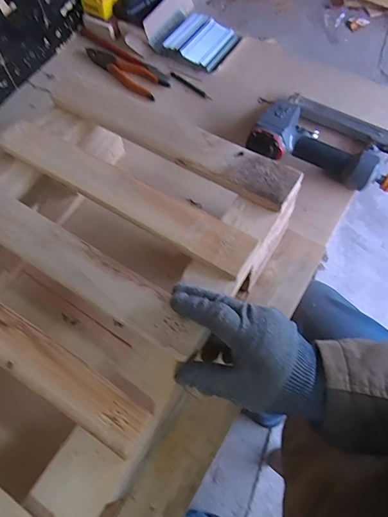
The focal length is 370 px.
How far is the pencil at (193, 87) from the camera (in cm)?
67.9
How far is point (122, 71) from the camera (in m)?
0.690
